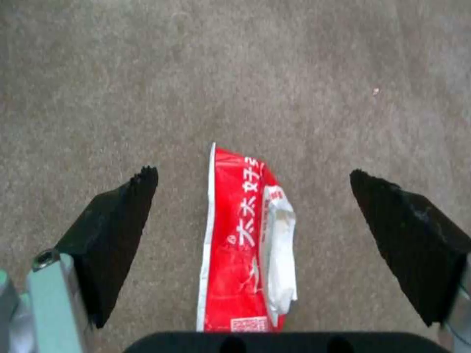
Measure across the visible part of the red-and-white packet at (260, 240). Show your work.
True size ≈ 10.2 cm
Edges: (205, 237), (292, 243)
Size in the image = √((292 - 205)² + (243 - 237)²) = 87 px
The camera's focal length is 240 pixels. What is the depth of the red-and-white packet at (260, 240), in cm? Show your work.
Distance = focal length × true size / size in the image = 240 × 10.2 / 87 = 28.1 cm
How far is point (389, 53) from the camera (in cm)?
43.0
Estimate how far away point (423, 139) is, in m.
0.387
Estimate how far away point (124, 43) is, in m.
0.322
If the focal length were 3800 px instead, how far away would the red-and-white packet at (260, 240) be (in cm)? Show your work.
Distance = focal length × true size / size in the image = 3800 × 10.2 / 87 = 445.5 cm
